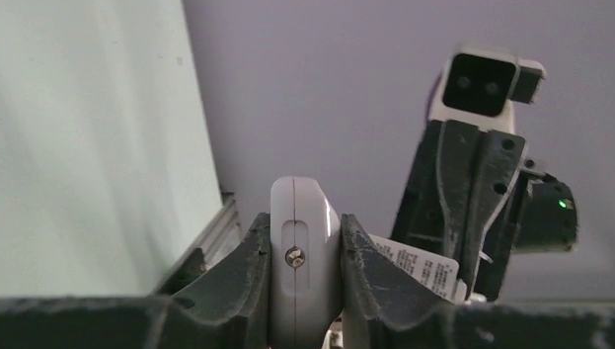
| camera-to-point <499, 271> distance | 9.8 inches |
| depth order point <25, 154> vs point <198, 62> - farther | point <198, 62> |
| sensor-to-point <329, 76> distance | 33.1 inches |
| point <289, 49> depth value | 32.7 inches |
